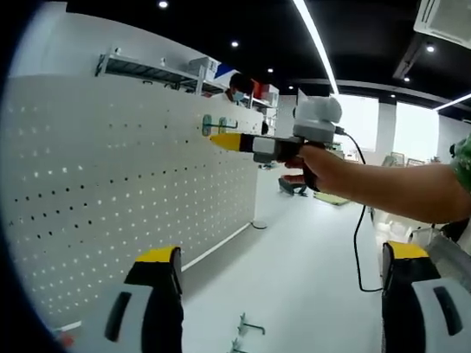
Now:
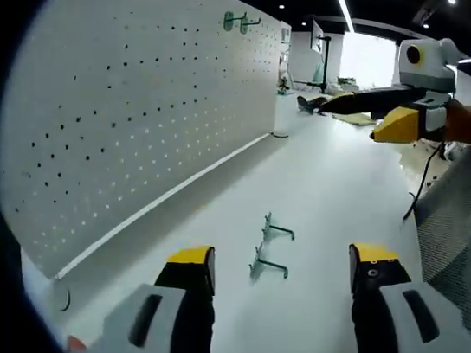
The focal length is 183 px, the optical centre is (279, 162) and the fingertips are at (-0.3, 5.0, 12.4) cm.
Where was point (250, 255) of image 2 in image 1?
[227, 346]
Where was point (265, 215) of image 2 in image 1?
[240, 315]
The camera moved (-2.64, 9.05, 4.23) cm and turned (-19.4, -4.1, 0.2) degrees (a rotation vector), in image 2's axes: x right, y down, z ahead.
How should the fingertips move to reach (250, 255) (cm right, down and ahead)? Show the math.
In image 1: (227, 346)
Lens distortion: too large to triangulate
Depth by eye ≈ 20.6 cm
Right of the camera ≈ -3.6 cm
Down from the camera ≈ 11.6 cm
From the fingertips = (right, down, depth) - fingertips = (-3.6, 11.6, 20.6) - (-0.3, 5.0, 12.4) = (-3.3, 6.6, 8.2) cm
Between the fingers? no
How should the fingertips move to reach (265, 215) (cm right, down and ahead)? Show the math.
In image 1: (240, 315)
Lens distortion: too large to triangulate
Depth by eye ≈ 25.0 cm
Right of the camera ≈ -2.0 cm
Down from the camera ≈ 7.5 cm
From the fingertips = (right, down, depth) - fingertips = (-2.0, 7.5, 25.0) - (-0.3, 5.0, 12.4) = (-1.7, 2.5, 12.6) cm
Between the fingers? no
